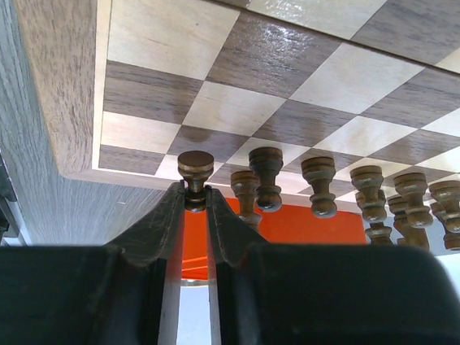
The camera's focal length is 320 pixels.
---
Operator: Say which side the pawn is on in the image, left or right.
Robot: Right.
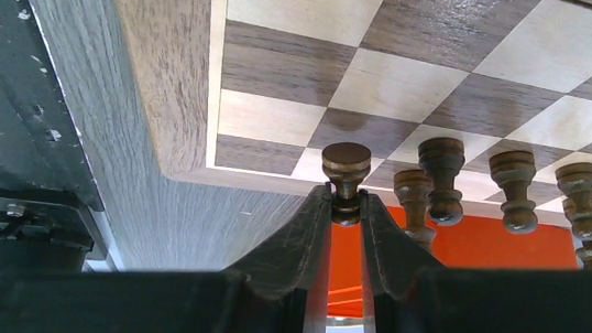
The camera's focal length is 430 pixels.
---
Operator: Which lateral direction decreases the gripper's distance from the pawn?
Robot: Right.
